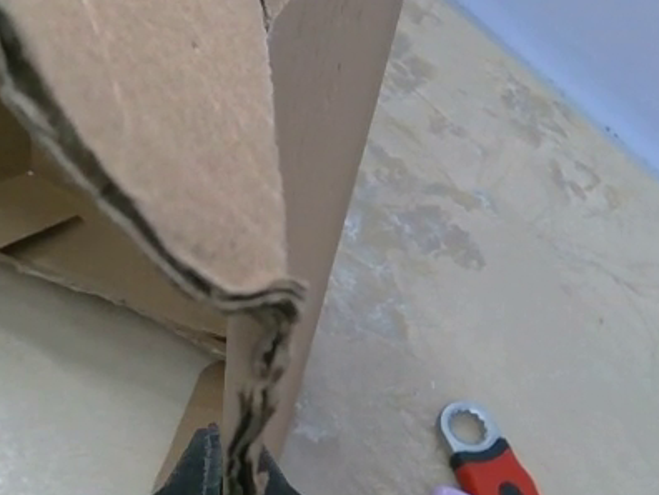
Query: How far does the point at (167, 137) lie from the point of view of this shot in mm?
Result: 63
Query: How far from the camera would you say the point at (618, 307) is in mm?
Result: 486
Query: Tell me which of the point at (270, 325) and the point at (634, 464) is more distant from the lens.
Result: point at (634, 464)
